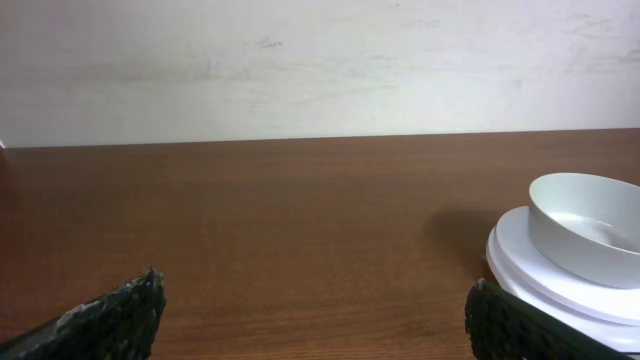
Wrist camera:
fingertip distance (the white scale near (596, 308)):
27.4 centimeters
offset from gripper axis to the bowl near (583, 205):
Right 26.6 centimeters, down 9.3 centimeters
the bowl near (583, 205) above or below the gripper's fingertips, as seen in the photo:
Above
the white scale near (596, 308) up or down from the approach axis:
Down
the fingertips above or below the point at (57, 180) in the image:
Below
